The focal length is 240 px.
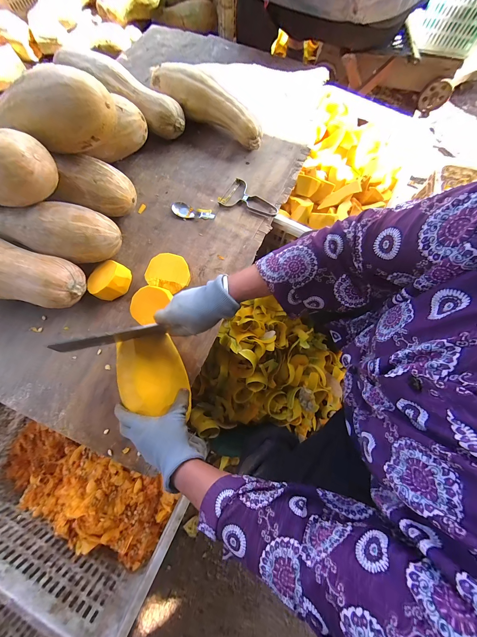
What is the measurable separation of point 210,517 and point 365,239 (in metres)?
0.386

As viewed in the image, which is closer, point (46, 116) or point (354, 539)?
point (354, 539)

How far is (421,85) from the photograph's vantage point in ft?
3.261

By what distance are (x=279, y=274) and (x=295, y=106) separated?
2.729 feet

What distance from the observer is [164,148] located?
26.23 inches

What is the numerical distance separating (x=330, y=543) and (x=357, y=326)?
35.6cm

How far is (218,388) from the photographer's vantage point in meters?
0.695

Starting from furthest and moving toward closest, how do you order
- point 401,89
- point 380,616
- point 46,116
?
1. point 401,89
2. point 46,116
3. point 380,616

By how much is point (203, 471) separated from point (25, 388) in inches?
17.31

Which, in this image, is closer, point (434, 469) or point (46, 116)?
point (434, 469)

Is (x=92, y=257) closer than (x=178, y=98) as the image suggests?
Yes

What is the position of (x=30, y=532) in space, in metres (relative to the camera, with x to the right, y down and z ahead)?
(-0.485, 0.498, 0.547)

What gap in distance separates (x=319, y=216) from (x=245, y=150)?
285 millimetres

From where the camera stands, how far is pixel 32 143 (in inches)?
16.67

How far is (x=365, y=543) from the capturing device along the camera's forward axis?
8.38 inches

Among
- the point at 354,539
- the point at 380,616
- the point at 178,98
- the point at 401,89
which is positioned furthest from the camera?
the point at 401,89

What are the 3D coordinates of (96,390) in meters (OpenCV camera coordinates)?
(-0.302, 0.154, 0.501)

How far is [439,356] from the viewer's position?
0.200m

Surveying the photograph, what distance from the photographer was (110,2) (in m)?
1.162

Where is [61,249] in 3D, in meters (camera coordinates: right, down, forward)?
(-0.373, -0.145, 0.495)

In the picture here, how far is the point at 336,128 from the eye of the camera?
705mm

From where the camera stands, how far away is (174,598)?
2.173 ft

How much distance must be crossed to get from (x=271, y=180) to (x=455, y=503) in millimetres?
684
